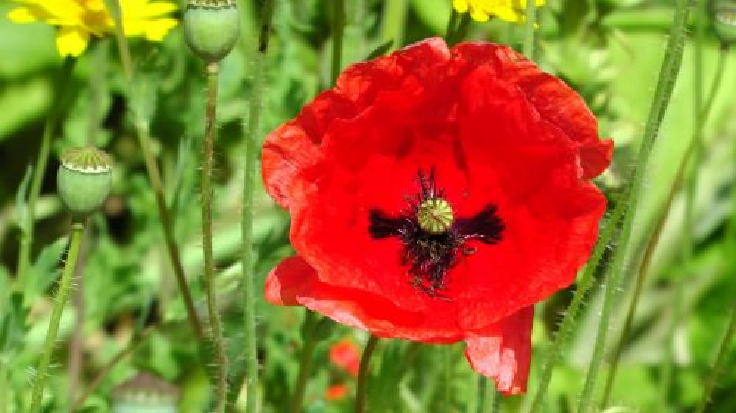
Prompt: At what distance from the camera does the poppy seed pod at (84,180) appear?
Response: About 0.545 m.

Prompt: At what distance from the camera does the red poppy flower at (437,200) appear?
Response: About 0.604 m.

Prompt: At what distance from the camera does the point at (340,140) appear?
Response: About 0.570 m.

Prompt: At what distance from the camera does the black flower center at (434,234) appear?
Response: About 0.598 m.

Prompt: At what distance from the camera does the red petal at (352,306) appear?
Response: About 0.547 m.

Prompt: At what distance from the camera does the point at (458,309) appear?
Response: About 0.562 m.

